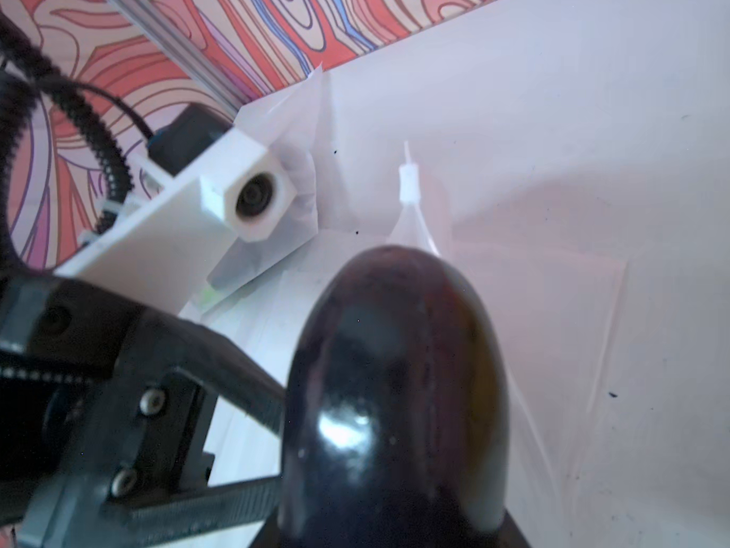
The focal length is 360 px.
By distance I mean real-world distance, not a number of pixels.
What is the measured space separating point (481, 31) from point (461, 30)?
32 mm

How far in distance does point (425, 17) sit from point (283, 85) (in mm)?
320

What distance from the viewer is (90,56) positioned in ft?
2.010

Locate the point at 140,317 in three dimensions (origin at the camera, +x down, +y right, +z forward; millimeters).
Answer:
(13, -71, 119)

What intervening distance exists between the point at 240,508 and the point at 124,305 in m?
0.069

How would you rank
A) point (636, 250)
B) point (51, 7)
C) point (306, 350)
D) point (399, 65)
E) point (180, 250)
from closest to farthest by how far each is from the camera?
point (306, 350)
point (180, 250)
point (636, 250)
point (399, 65)
point (51, 7)

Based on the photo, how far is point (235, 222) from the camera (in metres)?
0.150

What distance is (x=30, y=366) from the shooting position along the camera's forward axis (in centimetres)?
10.2

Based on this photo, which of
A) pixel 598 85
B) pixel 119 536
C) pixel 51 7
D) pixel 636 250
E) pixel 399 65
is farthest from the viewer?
pixel 51 7

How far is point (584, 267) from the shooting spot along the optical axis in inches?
8.06

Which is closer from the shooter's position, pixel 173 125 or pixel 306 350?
pixel 306 350

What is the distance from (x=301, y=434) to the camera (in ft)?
0.217

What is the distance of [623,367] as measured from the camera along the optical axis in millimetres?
173

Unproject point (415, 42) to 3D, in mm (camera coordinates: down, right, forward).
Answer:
(-257, 62, 434)

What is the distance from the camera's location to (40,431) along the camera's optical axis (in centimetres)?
11.8

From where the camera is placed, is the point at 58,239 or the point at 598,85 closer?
the point at 598,85

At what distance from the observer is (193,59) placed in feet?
2.287

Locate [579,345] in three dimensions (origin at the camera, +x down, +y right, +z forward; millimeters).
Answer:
(37, 120, 189)

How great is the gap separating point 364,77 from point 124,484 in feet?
1.569

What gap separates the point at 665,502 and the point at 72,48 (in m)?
0.846

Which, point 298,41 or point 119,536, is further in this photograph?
point 298,41

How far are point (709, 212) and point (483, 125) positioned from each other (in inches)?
6.96

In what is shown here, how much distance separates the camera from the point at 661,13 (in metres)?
0.245
